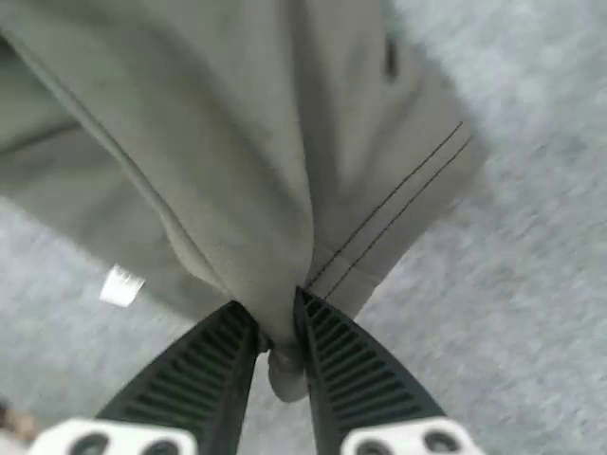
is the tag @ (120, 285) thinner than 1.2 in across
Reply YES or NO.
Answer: YES.
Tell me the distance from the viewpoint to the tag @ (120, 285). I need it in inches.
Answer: 8.4 in.
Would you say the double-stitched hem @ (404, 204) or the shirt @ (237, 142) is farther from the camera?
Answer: The double-stitched hem.
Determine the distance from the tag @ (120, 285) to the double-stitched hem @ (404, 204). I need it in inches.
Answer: 5.7 in.
